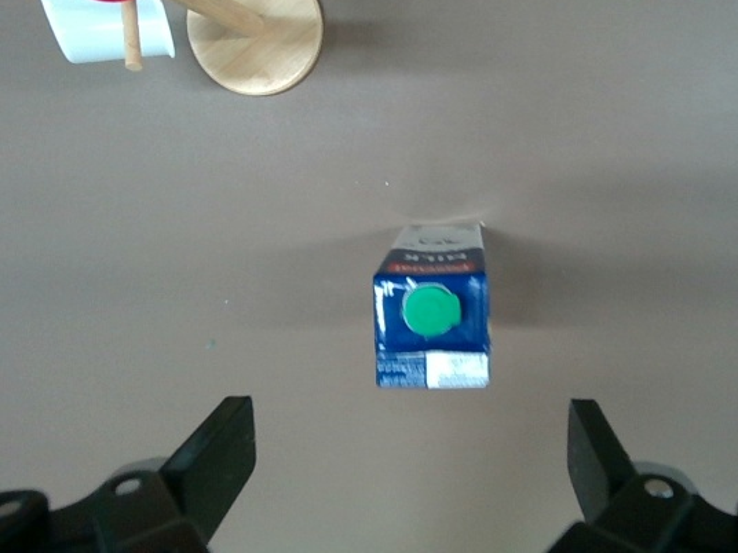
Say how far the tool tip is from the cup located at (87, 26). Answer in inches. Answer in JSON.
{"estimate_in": 13.3}
